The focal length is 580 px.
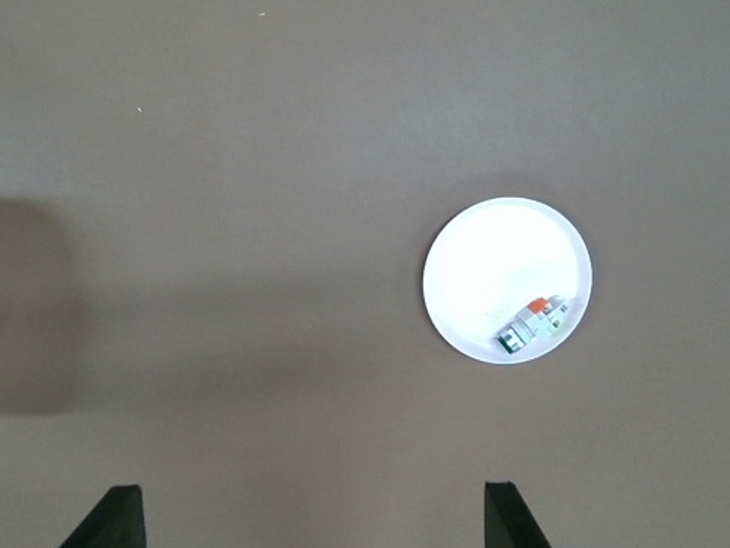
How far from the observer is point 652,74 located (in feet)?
2.039

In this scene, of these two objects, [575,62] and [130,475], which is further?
[130,475]

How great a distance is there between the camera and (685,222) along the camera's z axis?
0.644 metres

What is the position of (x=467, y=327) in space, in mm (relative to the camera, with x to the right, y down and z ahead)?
(115, 60, 654)

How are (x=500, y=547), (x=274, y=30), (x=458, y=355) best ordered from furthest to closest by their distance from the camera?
(x=458, y=355), (x=274, y=30), (x=500, y=547)

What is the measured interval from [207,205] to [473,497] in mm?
462

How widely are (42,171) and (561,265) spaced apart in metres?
0.585

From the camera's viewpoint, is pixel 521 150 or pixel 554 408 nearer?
pixel 521 150

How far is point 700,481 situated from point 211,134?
696mm

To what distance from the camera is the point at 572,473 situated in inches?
27.01

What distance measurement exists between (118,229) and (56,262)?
0.275 ft

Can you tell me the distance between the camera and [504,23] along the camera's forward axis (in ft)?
2.014

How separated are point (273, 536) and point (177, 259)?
35.4cm

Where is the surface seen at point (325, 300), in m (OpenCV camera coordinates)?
(-0.045, 0.030, 0.655)

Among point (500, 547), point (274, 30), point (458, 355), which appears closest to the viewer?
point (500, 547)

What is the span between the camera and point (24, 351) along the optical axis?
66.2cm

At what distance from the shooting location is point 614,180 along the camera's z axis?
637 millimetres

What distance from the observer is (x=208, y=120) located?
62.6cm

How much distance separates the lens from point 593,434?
0.679 meters

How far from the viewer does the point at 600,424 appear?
2.222 ft

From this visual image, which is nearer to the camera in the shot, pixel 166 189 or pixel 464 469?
pixel 166 189

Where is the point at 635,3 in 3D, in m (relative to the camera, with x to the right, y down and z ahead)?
(0.282, -0.282, 0.612)

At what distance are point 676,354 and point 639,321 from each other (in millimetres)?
60
